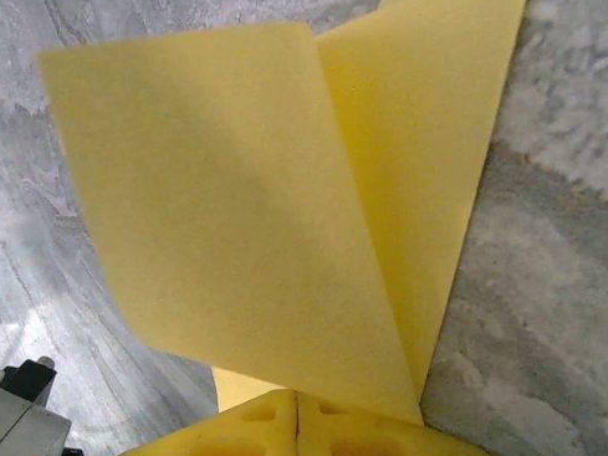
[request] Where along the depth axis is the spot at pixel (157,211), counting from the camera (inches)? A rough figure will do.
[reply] Around 3 inches.
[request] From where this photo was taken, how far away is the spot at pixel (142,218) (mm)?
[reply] Approximately 86 millimeters.
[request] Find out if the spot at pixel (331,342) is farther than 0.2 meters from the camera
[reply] No.
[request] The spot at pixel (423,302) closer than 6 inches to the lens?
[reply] Yes.
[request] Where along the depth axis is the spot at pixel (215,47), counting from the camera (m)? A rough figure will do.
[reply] Roughly 0.07 meters from the viewpoint.
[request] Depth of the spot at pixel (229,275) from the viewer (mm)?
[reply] Roughly 81 millimeters.
